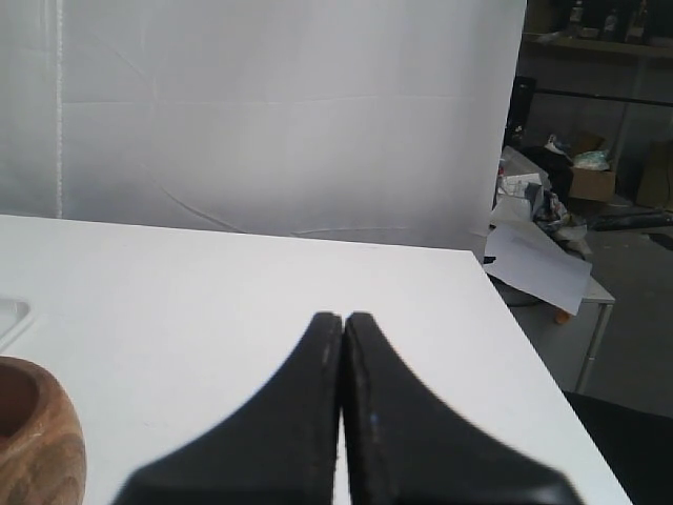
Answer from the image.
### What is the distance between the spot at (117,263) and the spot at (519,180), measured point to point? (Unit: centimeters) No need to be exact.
Approximately 285 centimeters

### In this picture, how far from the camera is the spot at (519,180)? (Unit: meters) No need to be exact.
Approximately 3.10 meters

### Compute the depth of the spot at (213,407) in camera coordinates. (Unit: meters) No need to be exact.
Approximately 0.42 meters

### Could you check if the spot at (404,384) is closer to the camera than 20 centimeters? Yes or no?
Yes

